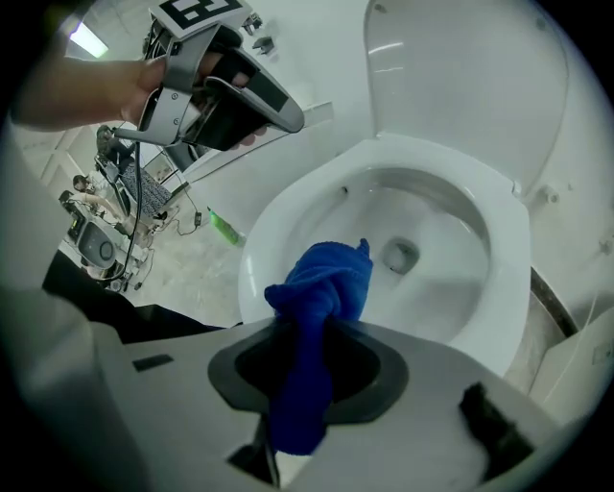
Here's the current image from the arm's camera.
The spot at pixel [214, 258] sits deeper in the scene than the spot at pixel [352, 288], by 26.7 inches.
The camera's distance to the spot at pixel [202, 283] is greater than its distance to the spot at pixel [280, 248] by 20.5 inches.
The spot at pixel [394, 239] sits 14.3 inches from the camera.
